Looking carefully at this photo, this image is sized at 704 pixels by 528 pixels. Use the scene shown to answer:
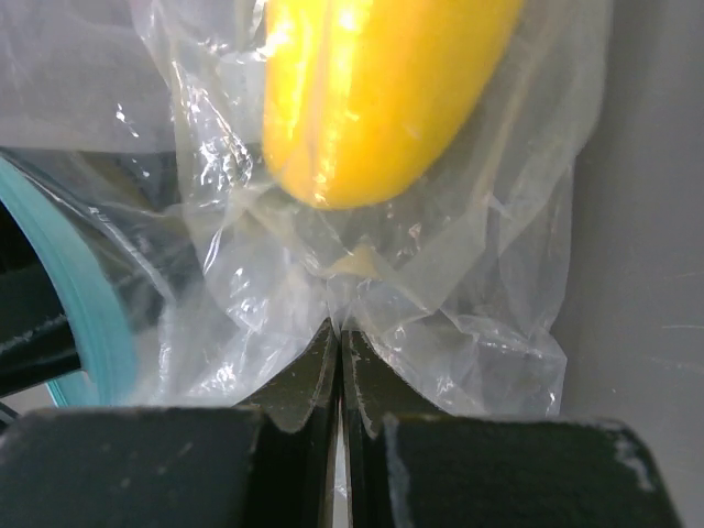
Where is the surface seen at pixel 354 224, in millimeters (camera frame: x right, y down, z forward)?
(1, -14, 146)

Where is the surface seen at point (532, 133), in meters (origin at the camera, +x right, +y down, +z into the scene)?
(0.056, -0.042, 0.133)

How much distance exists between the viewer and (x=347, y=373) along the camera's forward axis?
9.7 cm

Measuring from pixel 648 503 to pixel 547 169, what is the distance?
11.9 centimetres

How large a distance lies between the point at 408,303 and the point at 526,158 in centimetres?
6.1

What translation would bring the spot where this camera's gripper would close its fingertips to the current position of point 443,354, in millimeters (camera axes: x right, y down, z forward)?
(37, 11, 6)

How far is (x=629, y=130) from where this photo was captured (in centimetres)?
12.0

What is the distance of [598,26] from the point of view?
0.12 meters

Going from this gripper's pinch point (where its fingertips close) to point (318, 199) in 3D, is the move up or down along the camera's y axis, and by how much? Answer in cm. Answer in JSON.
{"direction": "up", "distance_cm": 4.0}

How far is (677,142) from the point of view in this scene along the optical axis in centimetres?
11.5

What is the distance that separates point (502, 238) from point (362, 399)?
0.279ft

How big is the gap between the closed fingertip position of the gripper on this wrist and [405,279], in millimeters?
27

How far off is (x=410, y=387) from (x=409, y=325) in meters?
0.07

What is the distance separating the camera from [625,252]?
0.412 feet

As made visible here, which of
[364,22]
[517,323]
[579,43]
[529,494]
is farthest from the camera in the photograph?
[517,323]

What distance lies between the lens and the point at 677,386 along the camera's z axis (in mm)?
126

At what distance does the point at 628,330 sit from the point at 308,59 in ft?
0.40

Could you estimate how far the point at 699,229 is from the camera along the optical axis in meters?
0.12

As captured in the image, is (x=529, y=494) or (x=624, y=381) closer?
(x=529, y=494)

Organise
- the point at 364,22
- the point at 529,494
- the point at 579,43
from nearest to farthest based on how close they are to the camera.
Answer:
1. the point at 529,494
2. the point at 364,22
3. the point at 579,43

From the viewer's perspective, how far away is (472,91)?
0.12 meters

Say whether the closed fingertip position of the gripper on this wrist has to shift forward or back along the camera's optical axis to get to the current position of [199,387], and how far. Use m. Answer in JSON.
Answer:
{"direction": "forward", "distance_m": 0.041}

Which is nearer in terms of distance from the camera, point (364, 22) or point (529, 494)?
point (529, 494)

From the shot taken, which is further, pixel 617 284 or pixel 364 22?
pixel 617 284

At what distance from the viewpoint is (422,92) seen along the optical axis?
11.0 cm

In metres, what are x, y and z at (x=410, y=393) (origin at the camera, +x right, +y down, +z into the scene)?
(0.012, 0.025, 0.085)

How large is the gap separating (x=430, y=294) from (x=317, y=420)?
8.8cm
